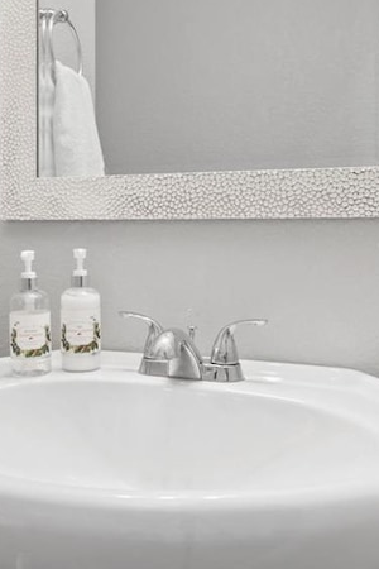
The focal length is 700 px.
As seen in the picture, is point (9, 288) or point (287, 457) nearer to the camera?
point (287, 457)

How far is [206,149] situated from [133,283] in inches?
9.8

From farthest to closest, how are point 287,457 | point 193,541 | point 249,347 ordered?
point 249,347
point 287,457
point 193,541

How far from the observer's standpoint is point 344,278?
1.04 meters

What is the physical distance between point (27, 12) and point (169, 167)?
38 cm

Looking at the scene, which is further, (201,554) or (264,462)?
(264,462)

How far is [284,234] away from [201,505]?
23.4 inches

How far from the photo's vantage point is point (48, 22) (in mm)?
1186

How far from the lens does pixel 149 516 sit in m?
0.55

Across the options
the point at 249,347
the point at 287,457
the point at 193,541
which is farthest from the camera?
the point at 249,347

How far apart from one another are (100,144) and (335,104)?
39cm

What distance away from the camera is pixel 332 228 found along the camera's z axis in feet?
3.44

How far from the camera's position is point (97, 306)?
107 cm

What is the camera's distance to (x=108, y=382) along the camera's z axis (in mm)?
995

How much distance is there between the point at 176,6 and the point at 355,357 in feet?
2.04

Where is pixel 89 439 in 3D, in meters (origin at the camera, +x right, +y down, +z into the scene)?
(-0.14, 0.22, 0.98)

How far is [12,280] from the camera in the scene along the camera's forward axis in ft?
4.01

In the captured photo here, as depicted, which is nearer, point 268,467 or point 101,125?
point 268,467

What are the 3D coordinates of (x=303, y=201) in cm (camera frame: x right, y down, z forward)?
(17, -12, 104)

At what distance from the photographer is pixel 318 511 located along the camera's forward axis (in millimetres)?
558

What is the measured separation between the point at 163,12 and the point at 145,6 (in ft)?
0.11

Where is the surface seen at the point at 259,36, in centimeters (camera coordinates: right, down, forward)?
(11, -39, 108)

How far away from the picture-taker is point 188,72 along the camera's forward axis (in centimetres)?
112
